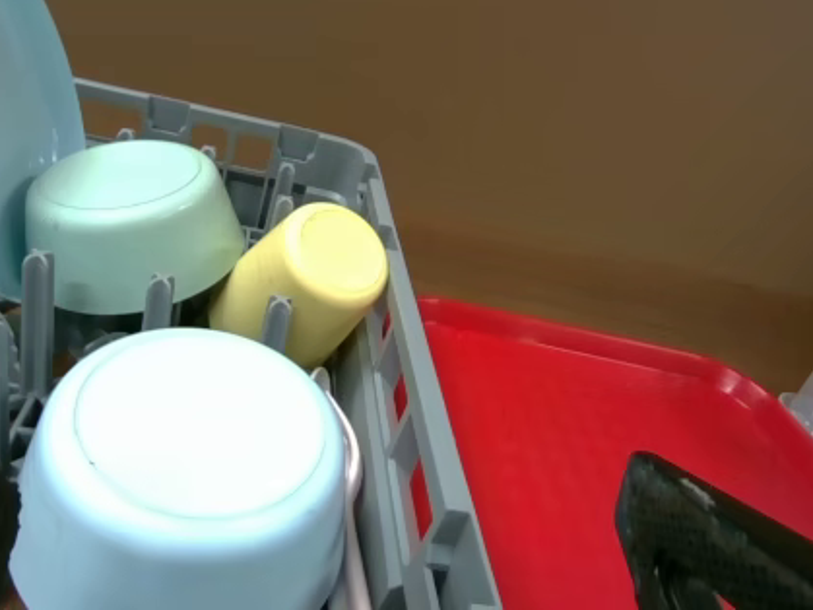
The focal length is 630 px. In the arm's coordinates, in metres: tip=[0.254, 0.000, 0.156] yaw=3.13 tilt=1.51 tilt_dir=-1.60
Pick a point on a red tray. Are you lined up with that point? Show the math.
Red tray: at (569, 397)
Going straight down, the gripper lands: below the picture
Offset right in the picture ≈ 0.213 m
Offset up in the picture ≈ 0.252 m
Picture right, in the arm's axes = (cos(yaw), sin(yaw)) = (cos(3.13), sin(3.13)) = (-1.000, 0.012)
Picture up, in the arm's axes = (-sin(yaw), cos(yaw)) = (-0.012, -1.000)
Move = offset right × picture right + offset up × picture up = 0.213 × (-1.000, 0.012) + 0.252 × (-0.012, -1.000) = (-0.216, -0.249) m
New position = tip + move = (0.254, 0.000) + (-0.216, -0.249) = (0.038, -0.249) m
Length of the move = √((-0.216)² + (-0.249)²) = 0.330 m
Lined up (within 0.02 m)? 0.330 ≥ 0.02, so no
